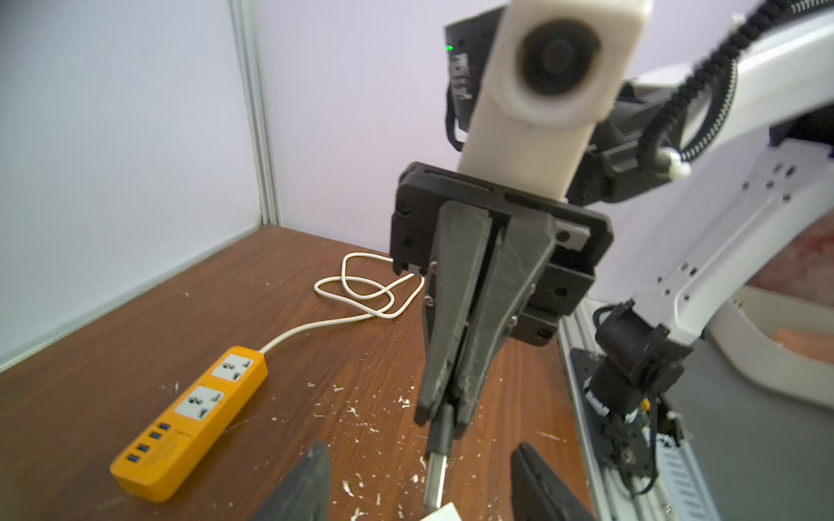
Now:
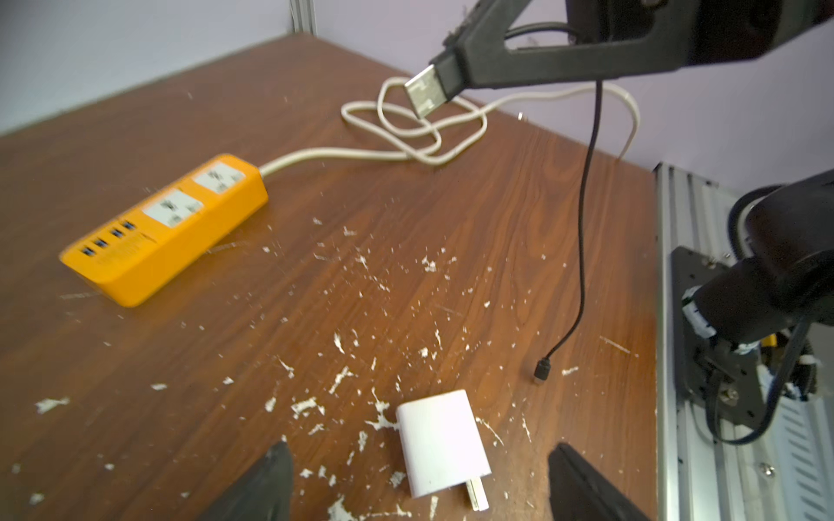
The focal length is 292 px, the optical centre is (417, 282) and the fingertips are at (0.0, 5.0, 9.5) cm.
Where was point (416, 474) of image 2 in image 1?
out of view
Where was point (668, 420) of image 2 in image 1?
[598, 487]
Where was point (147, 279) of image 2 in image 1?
[181, 471]
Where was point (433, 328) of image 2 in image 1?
[417, 456]
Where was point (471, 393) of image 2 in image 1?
[457, 504]
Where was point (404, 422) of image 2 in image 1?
out of view
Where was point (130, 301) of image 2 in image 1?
[165, 495]
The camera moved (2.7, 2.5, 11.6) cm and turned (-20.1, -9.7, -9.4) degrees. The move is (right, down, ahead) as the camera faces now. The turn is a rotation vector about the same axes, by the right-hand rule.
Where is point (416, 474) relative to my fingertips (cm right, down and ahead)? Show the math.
Match in image 1: out of view, so can't triangulate
Depth by eye ~ 17.6 cm
Right of the camera ~ -0.1 cm
Down from the camera ~ 10.7 cm
From the fingertips = (right, down, depth) - fingertips = (-0.1, 10.7, 17.6) - (0.0, 5.0, 9.5) = (-0.1, 5.7, 8.1) cm
Is that point where the fingertips would close? no
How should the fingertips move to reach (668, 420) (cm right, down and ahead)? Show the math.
Match in image 1: (598, 487)
Lens distortion: small, but non-square pixels can throw off triangulation
Depth by eye ~ 24.8 cm
Right of the camera ~ 21.4 cm
Down from the camera ~ 10.9 cm
From the fingertips = (right, down, depth) - fingertips = (21.4, 10.9, 24.8) - (0.0, 5.0, 9.5) = (21.4, 5.9, 15.3) cm
Is that point where the fingertips would close? no
